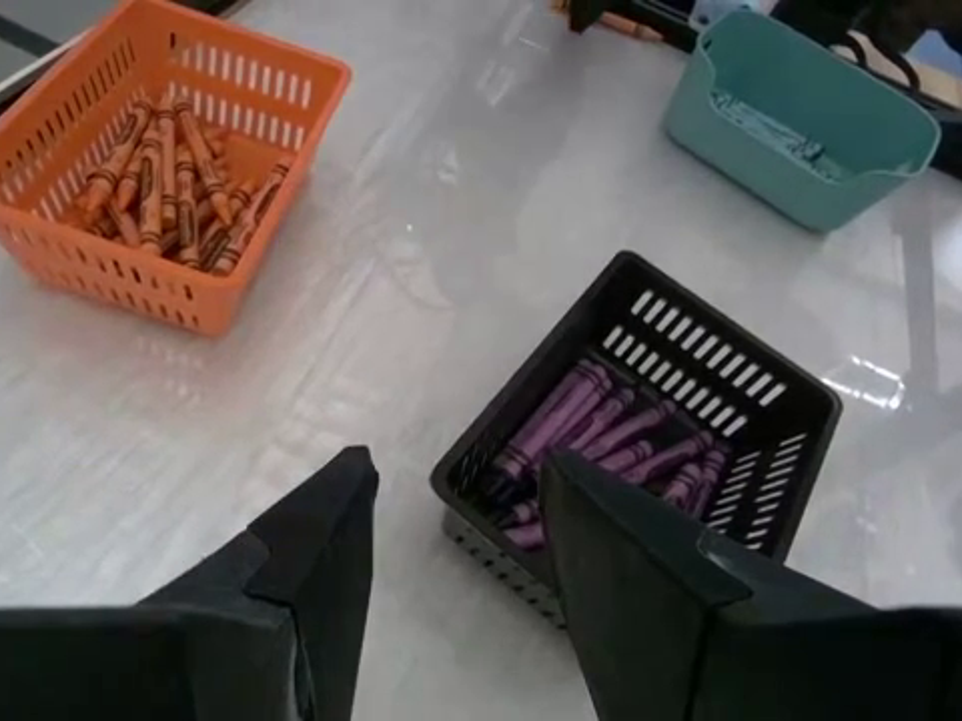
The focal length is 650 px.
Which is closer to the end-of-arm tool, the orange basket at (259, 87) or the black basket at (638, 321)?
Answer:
the black basket
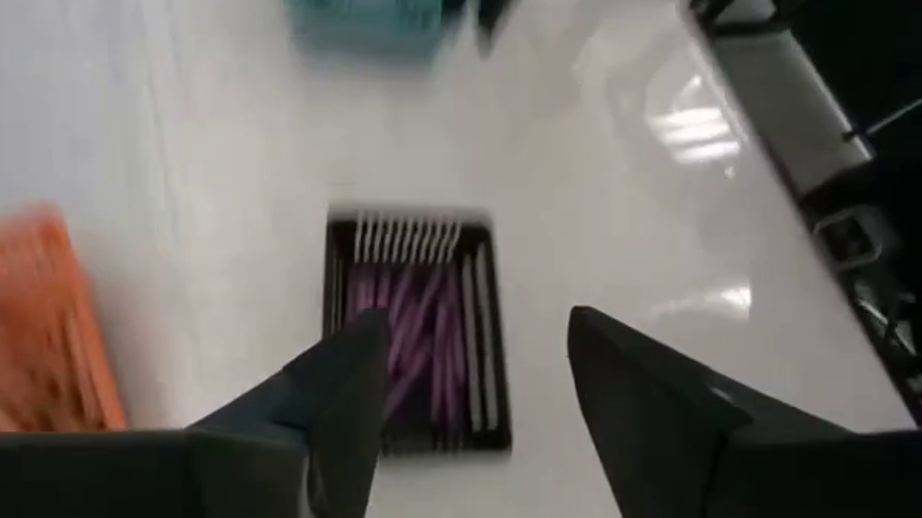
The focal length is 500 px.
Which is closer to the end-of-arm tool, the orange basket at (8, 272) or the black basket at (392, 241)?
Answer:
the black basket
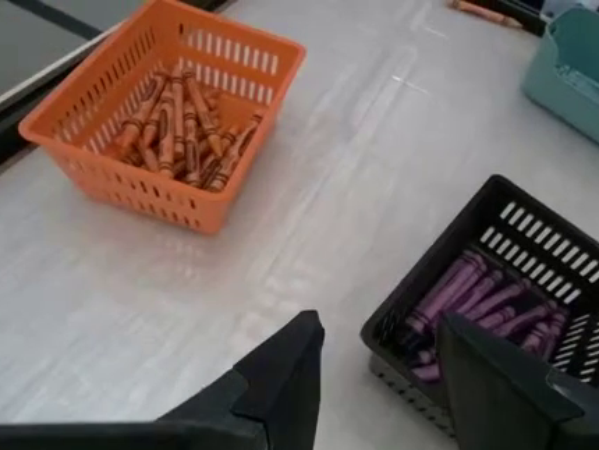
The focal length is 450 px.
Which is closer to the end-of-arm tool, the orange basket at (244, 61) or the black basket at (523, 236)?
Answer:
the black basket
